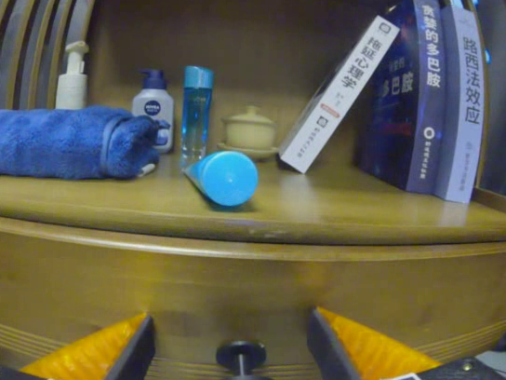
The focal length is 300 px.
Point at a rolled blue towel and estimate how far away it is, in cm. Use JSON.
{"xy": [56, 142], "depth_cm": 19.8}
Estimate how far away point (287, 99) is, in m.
0.481
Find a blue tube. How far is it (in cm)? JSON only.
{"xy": [222, 177], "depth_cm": 16.2}
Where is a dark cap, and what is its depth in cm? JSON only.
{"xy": [153, 79], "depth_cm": 39.7}
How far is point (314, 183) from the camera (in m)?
0.284
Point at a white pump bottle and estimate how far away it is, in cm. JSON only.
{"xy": [72, 77], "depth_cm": 36.1}
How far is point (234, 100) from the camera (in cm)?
47.9
